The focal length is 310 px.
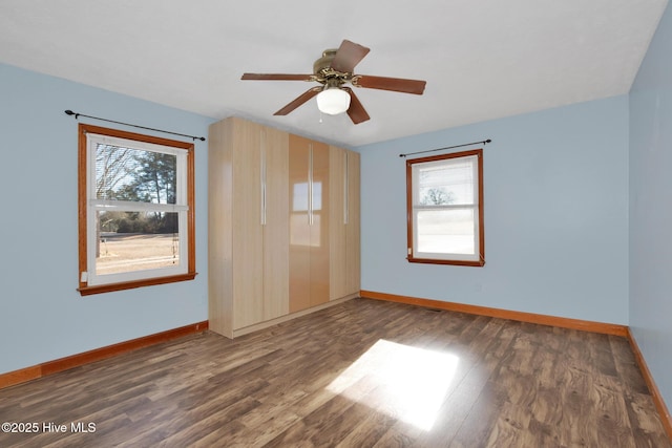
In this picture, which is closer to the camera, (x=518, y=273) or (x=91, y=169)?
(x=91, y=169)

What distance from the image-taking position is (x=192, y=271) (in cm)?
371

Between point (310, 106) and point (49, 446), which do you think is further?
point (310, 106)

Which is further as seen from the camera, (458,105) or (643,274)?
(458,105)

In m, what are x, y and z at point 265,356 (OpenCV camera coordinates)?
(-0.69, 1.29, 3.02)

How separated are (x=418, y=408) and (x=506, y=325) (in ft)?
7.47

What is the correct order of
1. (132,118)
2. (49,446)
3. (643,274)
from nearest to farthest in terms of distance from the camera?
(49,446), (643,274), (132,118)

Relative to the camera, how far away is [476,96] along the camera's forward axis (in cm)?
335

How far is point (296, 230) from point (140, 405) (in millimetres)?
2566

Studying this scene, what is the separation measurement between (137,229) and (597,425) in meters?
4.22

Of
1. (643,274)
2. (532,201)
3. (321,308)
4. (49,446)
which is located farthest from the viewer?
(321,308)

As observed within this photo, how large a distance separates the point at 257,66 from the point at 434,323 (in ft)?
11.5

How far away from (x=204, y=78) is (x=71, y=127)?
1312 millimetres

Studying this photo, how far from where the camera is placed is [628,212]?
3.37 metres

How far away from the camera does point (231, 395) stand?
7.64 ft

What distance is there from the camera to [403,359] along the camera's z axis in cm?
292

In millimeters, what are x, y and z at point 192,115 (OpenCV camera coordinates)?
(-1743, -1315, 3748)

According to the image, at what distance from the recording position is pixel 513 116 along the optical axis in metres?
4.05

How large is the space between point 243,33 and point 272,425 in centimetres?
267

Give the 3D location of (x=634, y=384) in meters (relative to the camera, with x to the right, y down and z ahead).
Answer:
(2.33, 1.25, 2.41)

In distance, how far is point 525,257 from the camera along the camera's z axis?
396 cm

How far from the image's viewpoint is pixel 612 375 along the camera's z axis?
2.56 meters

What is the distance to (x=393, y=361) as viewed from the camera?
113 inches
